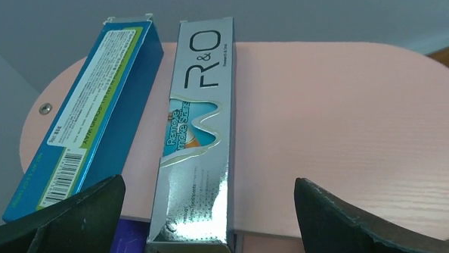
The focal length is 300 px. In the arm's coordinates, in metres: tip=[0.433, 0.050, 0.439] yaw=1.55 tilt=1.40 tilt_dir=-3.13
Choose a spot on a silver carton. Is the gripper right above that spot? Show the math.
Silver carton: pixel (191, 223)
Spot straight below the gripper: (217, 201)
Error right in the picture ≈ -0.016 m
Error up in the picture ≈ -0.012 m
Picture right, in the arm's axes = (cos(yaw), sin(yaw)) = (cos(1.55), sin(1.55)) = (0.021, 1.000)
Picture up, in the arm's axes = (-sin(yaw), cos(yaw)) = (-1.000, 0.021)
Move = error right * picture right + error up * picture up = -0.016 * (0.021, 1.000) + (-0.012) * (-1.000, 0.021) = (0.012, -0.016) m
New position = tip + move = (0.433, 0.050) + (0.012, -0.016) = (0.445, 0.034) m
Distance to move = sqrt(0.012^2 + (-0.016)^2) = 0.02000 m
Lined up (within 0.02 m)? 0.02000 >= 0.02, so no
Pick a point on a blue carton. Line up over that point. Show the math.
Blue carton: pixel (84, 148)
Spot straight below the gripper: (217, 201)
Error right in the picture ≈ -0.095 m
Error up in the picture ≈ 0.041 m
Picture right, in the arm's axes = (cos(yaw), sin(yaw)) = (cos(1.55), sin(1.55)) = (0.021, 1.000)
Picture up, in the arm's axes = (-sin(yaw), cos(yaw)) = (-1.000, 0.021)
Move = error right * picture right + error up * picture up = -0.095 * (0.021, 1.000) + 0.041 * (-1.000, 0.021) = (-0.043, -0.094) m
New position = tip + move = (0.433, 0.050) + (-0.043, -0.094) = (0.390, -0.044) m
Distance to move = sqrt((-0.043)^2 + (-0.094)^2) = 0.103 m
Lined up already (within 0.02 m)? 0.103 >= 0.02, so no
